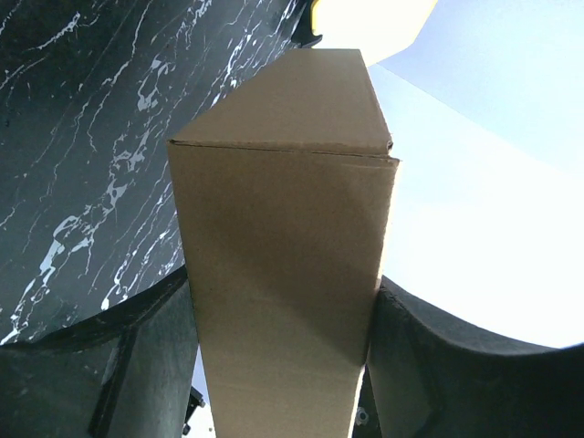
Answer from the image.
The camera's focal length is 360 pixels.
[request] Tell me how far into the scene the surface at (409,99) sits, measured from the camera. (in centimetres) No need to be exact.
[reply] I'd say 85 centimetres.
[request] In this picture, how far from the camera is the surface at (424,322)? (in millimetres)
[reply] Looks like 81 millimetres.
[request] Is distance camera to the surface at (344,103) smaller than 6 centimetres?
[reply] No.
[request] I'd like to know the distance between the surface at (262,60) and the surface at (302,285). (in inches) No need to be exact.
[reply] Around 16 inches, point to point.
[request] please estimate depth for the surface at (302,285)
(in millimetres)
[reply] Its depth is about 110 millimetres.
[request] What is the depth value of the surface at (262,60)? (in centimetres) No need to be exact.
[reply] Looks like 44 centimetres.
